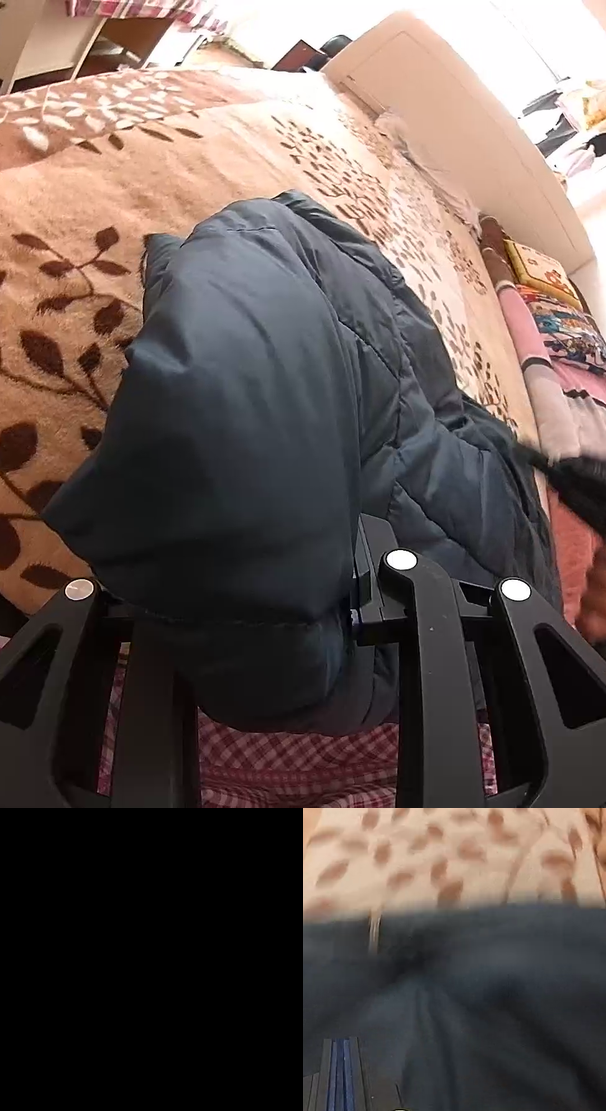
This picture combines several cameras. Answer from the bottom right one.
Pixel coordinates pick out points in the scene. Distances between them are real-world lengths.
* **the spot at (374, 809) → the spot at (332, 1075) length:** 27.6 cm
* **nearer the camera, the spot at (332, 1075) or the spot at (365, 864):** The spot at (332, 1075)
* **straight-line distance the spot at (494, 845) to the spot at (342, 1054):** 21.0 cm
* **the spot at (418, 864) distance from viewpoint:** 26.9 cm
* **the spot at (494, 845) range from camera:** 26.7 cm
